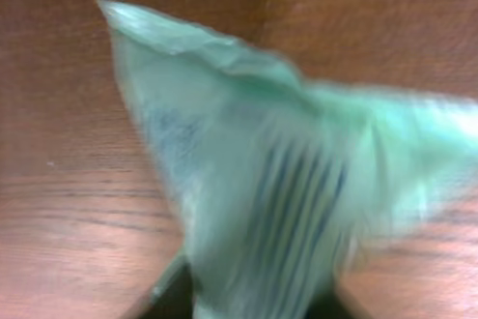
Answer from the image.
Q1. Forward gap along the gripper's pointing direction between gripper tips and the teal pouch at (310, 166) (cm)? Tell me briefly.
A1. 5.4 cm or so.

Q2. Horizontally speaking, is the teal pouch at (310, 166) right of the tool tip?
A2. yes

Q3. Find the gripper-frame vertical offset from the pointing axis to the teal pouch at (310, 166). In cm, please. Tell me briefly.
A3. Looks like 0.9 cm up.

